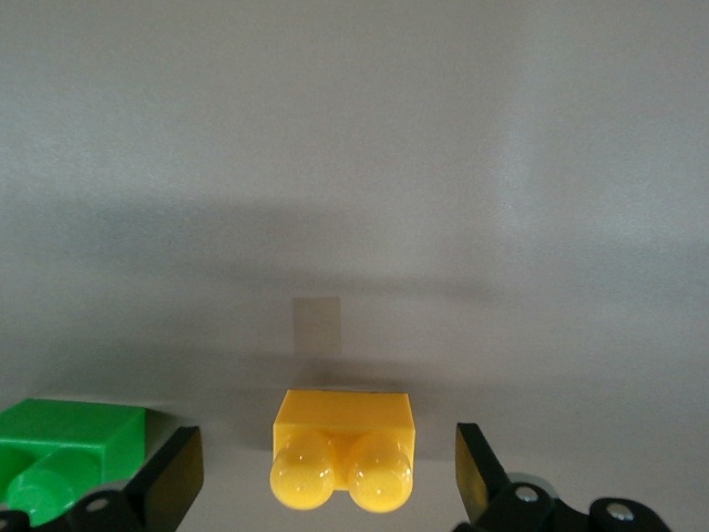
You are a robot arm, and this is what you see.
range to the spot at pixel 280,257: 8.5 inches
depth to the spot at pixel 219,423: 8.9 inches
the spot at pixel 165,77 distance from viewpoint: 8.0 inches
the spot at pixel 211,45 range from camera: 8.0 inches
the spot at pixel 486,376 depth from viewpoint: 8.9 inches
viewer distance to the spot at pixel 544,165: 8.3 inches
